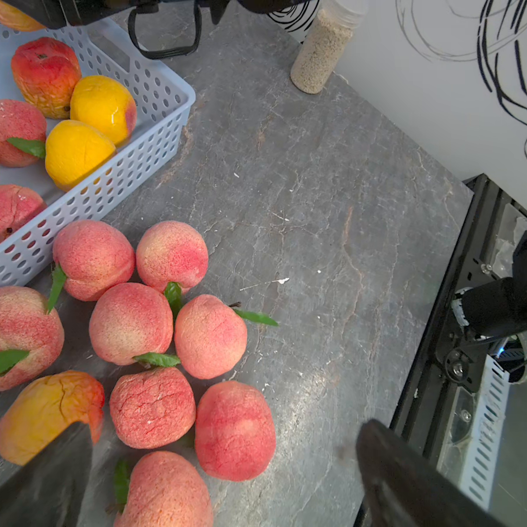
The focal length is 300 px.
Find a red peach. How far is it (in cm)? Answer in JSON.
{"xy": [236, 431], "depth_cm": 22.8}
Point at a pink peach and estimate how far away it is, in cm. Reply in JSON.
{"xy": [2, 205], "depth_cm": 25.0}
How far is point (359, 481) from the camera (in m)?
0.303
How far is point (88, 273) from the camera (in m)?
0.249
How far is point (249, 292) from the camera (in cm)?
34.7
